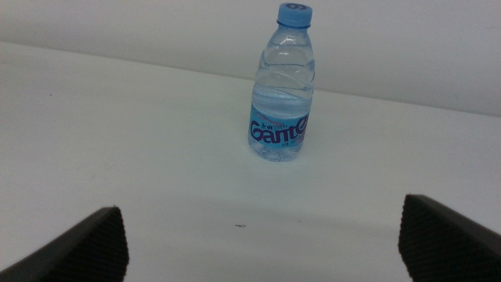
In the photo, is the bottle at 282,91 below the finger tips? no
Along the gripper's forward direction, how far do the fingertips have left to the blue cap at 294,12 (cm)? 22 centimetres
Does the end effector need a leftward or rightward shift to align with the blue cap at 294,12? right
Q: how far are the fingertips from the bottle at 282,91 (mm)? 240 millimetres
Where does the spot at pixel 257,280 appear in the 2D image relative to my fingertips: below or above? below
